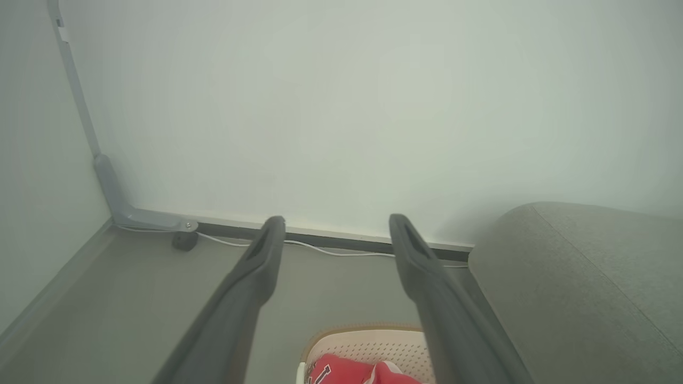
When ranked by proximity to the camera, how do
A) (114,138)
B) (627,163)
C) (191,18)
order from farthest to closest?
1. (627,163)
2. (114,138)
3. (191,18)

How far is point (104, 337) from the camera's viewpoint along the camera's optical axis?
0.494 metres

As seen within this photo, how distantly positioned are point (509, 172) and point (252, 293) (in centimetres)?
79.6

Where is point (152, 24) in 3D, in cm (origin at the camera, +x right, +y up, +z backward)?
(-36.4, 33.8, -46.5)

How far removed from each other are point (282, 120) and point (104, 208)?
1.664ft

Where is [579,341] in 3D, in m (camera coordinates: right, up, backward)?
(0.383, -0.227, -0.405)

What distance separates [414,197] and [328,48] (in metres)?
0.437

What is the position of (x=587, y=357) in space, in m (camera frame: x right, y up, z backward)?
(0.384, -0.245, -0.389)

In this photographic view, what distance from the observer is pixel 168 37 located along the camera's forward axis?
1.574 feet

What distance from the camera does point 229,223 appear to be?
29.63 inches

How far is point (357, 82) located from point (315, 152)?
18.9 centimetres

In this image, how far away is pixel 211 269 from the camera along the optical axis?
678 millimetres

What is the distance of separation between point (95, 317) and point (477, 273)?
891 mm

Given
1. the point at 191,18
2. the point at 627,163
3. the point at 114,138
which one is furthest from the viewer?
the point at 627,163

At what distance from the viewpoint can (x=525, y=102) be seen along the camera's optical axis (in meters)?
0.589

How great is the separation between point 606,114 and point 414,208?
1.711ft

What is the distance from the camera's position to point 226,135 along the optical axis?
23.84 inches

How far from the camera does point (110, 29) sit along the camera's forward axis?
461 mm

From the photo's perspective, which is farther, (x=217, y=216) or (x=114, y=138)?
(x=217, y=216)

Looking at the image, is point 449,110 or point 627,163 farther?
point 627,163

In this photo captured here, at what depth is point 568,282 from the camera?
17.61 inches

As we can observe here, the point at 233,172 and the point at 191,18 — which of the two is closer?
the point at 191,18

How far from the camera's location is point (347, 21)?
48.2 centimetres
